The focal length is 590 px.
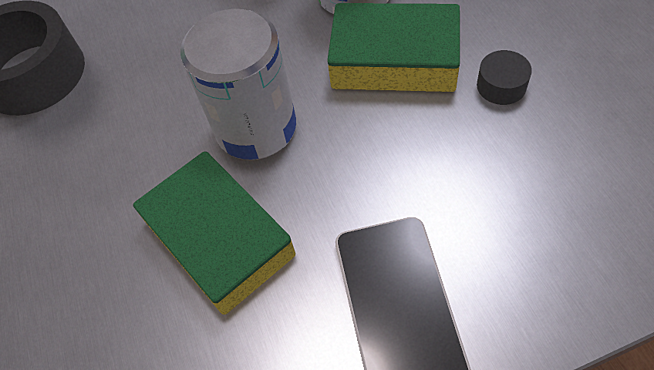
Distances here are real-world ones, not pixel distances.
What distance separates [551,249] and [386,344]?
0.15 m

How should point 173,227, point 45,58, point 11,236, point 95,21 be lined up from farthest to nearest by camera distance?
point 95,21
point 45,58
point 11,236
point 173,227

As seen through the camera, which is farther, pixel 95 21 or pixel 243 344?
pixel 95 21

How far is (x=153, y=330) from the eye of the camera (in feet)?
1.46

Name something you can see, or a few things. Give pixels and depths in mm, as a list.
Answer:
- sponge (395, 47): 517 mm
- cylinder (503, 77): 508 mm
- can (241, 82): 426 mm

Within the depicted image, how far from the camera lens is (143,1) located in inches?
24.96

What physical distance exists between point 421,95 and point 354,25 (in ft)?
0.29

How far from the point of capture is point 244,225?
0.45 m

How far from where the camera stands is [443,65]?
0.50m

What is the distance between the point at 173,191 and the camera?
1.536 ft

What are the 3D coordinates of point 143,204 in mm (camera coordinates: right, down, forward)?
(-145, 15, 465)

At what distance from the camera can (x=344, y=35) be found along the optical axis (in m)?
0.53

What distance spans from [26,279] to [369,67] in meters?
0.33

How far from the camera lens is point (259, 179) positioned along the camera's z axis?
504 millimetres

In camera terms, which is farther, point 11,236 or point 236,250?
point 11,236

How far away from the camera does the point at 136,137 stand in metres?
0.54

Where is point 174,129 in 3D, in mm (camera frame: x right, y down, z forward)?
(-139, -50, 541)

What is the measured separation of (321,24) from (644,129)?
0.31 meters
